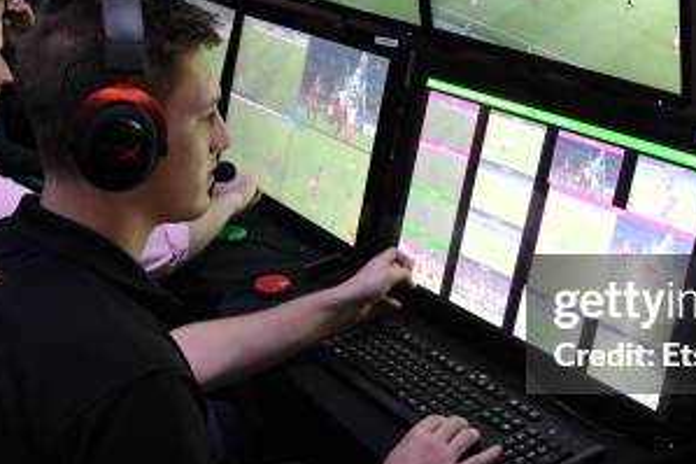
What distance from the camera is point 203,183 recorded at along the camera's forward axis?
4.33ft

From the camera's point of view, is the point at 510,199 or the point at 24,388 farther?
the point at 510,199

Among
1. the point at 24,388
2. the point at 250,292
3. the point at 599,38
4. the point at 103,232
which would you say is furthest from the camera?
the point at 250,292

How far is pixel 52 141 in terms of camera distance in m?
1.21

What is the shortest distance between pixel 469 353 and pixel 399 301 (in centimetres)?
18

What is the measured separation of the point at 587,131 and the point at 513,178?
15 cm

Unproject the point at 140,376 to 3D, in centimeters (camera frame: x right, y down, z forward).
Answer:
(-19, 13, 103)

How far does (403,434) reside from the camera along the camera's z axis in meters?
1.38

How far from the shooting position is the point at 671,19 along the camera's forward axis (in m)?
1.35

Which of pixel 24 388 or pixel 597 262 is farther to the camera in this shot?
pixel 597 262

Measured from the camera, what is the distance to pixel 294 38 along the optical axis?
2.00 meters

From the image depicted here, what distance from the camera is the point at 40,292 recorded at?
111cm

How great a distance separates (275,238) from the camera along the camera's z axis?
206cm

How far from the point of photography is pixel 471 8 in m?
1.72

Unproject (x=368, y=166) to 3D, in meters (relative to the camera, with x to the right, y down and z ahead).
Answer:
(0.04, -0.11, 1.80)

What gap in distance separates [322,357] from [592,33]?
601 mm

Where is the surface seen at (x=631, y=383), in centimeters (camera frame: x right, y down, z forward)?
(35, 18, 133)

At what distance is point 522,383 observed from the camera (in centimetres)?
146

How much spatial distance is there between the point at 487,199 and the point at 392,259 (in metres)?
0.20

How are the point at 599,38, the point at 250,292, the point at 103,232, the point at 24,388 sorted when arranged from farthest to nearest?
the point at 250,292 > the point at 599,38 > the point at 103,232 > the point at 24,388

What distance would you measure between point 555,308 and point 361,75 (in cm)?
58

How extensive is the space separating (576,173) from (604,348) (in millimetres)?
227
